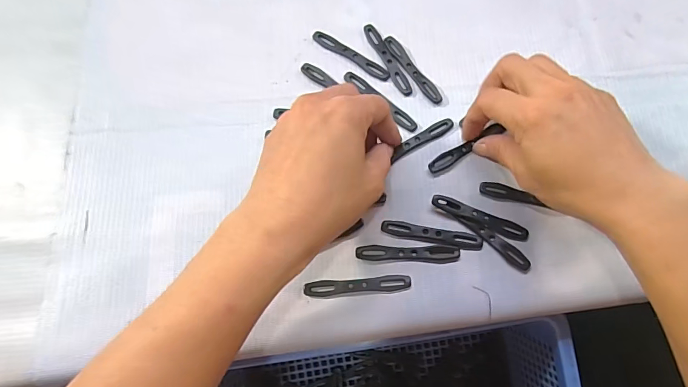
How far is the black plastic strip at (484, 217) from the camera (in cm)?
28.4
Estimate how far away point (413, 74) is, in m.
0.31
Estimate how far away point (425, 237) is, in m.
0.28
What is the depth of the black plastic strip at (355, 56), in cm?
31.8
